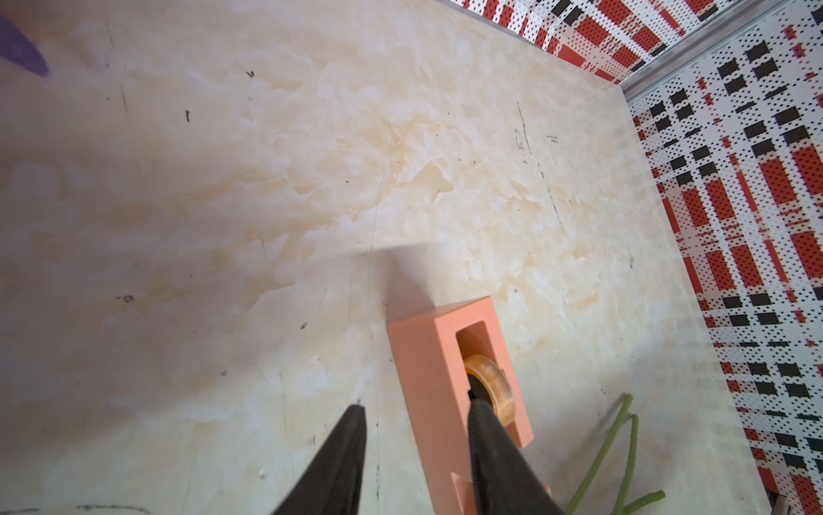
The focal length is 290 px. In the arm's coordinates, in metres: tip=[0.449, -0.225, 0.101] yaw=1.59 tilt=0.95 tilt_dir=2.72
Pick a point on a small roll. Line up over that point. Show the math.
Small roll: at (489, 383)
Spot straight below the gripper: (338, 398)
Error right in the picture ≈ 0.056 m
Error up in the picture ≈ 0.009 m
Picture right, in the arm's axes = (cos(yaw), sin(yaw)) = (cos(1.59), sin(1.59)) = (-0.019, 1.000)
Picture up, in the arm's axes = (-sin(yaw), cos(yaw)) = (-1.000, -0.019)
Move = error right × picture right + error up × picture up = 0.056 × (-0.019, 1.000) + 0.009 × (-1.000, -0.019) = (-0.010, 0.056) m
New position = tip + move = (0.449, -0.225) + (-0.010, 0.056) = (0.439, -0.169) m
Length of the move = √((-0.010)² + 0.056²) = 0.057 m
Lined up before moving (within 0.02 m)? 0.057 ≥ 0.02, so no
